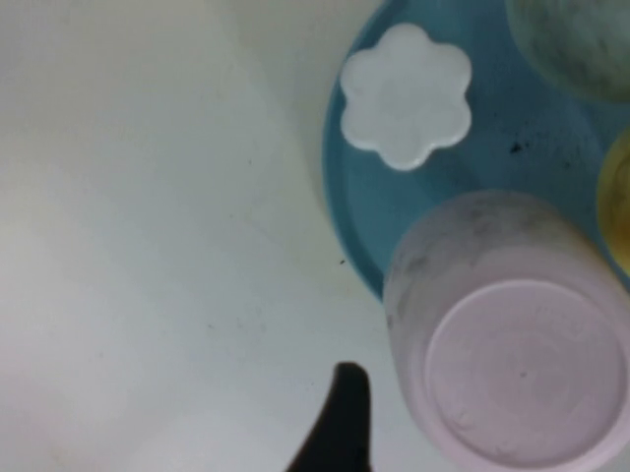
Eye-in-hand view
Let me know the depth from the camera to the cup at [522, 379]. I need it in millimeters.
About 143 millimeters
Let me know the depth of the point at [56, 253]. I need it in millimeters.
About 329 millimeters
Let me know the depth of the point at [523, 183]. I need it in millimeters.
About 272 millimeters
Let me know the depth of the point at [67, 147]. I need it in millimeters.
About 322 millimeters
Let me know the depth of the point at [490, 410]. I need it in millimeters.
About 145 millimeters
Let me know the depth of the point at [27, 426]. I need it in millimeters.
About 344 millimeters
